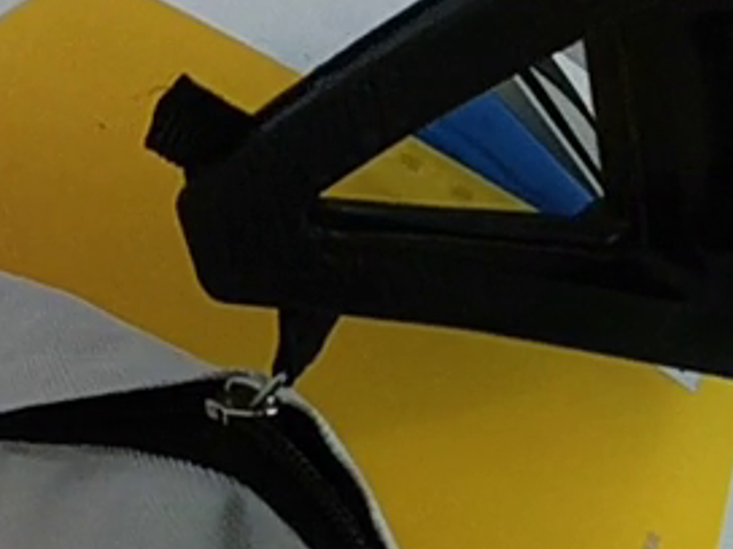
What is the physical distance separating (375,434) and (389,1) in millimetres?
279

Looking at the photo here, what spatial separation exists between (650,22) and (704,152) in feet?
0.06

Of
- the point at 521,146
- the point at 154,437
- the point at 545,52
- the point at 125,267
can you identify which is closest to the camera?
the point at 545,52

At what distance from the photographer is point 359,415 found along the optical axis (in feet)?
0.83

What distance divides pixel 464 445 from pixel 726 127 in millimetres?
170

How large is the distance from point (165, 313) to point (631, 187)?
0.17 metres

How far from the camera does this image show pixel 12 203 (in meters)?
0.26

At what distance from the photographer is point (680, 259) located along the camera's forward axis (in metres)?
0.11

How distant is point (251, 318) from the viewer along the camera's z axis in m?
0.27

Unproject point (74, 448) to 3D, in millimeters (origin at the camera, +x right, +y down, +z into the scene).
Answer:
(-69, 39, 205)

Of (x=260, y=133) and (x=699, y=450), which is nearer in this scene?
(x=260, y=133)

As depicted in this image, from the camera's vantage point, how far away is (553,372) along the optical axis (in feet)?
0.94

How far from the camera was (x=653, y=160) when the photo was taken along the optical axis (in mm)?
111

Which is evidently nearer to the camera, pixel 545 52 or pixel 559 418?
pixel 545 52

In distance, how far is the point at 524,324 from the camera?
11.3cm

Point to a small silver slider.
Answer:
(246, 394)

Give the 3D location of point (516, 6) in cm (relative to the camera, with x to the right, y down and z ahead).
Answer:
(1.6, -3.0, 9.8)

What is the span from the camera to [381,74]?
103 mm
